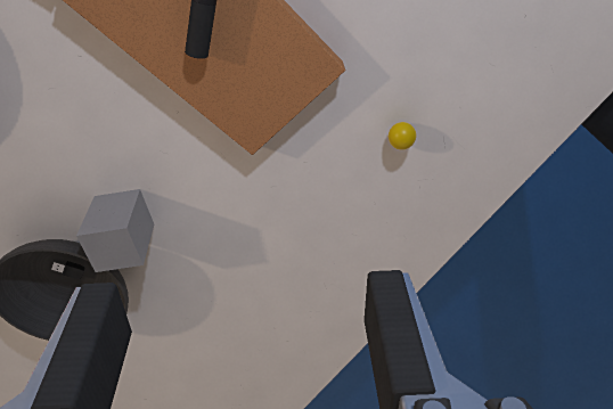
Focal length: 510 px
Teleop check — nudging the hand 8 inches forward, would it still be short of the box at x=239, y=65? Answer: Yes
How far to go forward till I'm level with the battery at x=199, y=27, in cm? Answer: Approximately 29.4 centimetres
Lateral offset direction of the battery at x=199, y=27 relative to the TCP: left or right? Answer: Left
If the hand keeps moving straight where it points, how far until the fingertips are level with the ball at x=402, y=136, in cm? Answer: Approximately 31.4 centimetres
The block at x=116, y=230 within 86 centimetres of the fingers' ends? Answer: Yes
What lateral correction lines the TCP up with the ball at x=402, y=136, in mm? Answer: Right 121 millimetres
